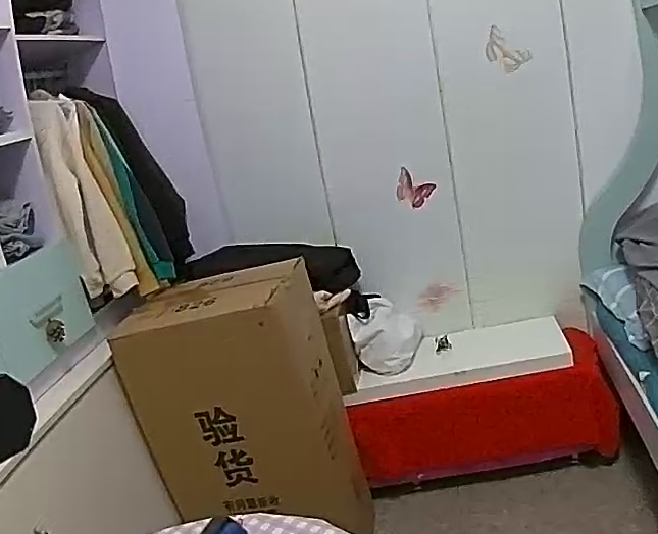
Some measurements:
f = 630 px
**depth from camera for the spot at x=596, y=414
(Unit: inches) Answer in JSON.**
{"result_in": 66.2}

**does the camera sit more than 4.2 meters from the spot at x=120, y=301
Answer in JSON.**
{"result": false}

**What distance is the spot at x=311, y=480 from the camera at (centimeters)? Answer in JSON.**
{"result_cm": 149.5}

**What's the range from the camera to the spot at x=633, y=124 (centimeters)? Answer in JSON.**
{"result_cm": 178.2}

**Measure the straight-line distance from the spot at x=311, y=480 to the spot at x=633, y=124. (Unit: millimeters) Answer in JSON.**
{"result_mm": 1423}

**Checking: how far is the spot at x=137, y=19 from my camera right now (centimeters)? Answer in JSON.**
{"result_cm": 186.3}

